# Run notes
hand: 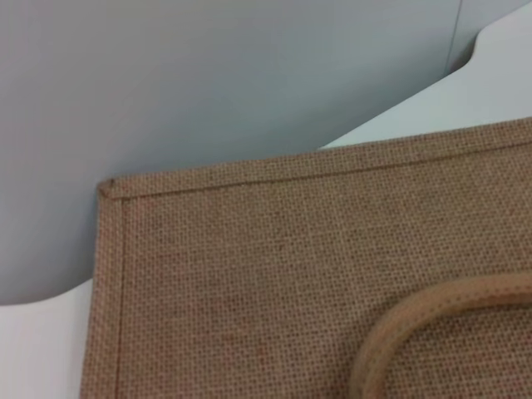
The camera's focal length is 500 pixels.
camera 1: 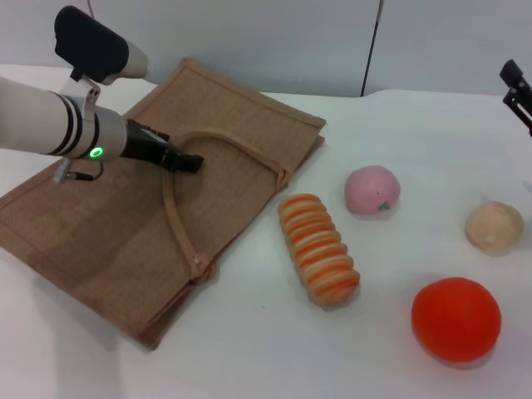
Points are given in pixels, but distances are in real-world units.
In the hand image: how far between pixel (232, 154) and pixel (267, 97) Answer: 3.7 centimeters.
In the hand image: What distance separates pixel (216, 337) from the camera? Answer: 20.2 centimeters.
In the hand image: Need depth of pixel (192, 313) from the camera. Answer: 20.9 centimeters.
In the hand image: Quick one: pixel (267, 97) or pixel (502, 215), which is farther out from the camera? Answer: Pixel (267, 97).
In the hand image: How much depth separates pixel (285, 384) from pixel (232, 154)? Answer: 8.6 centimeters.
